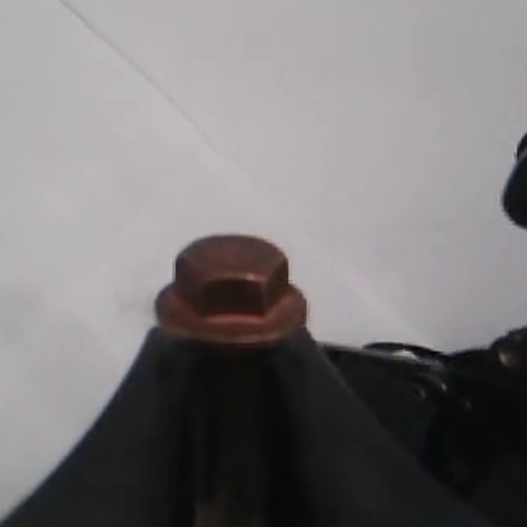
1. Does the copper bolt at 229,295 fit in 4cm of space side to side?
yes
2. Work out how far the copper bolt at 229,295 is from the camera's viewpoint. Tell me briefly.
The camera sees the copper bolt at 229,295 at a depth of 107mm.
